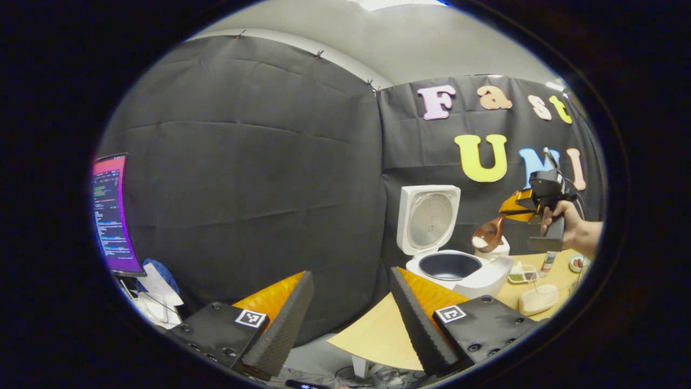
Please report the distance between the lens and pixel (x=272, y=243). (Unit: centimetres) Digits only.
67.2
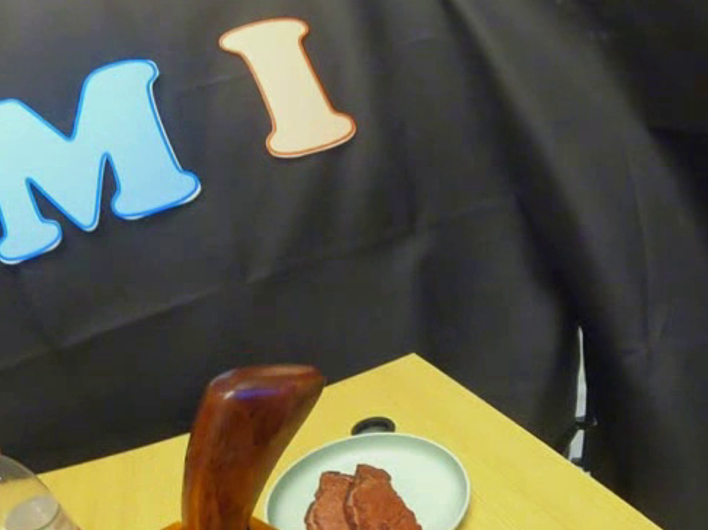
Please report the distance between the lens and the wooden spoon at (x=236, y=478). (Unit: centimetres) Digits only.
9.4
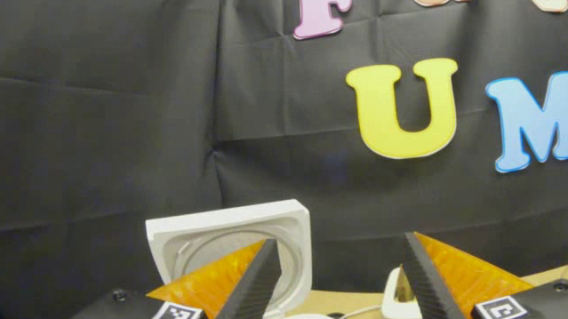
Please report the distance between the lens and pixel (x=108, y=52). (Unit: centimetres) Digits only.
69.5
